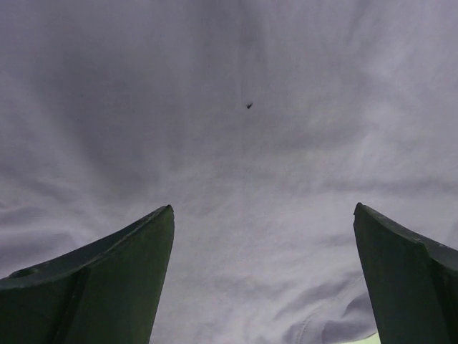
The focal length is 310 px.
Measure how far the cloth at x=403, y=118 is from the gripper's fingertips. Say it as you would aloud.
One hundred twenty-four millimetres.

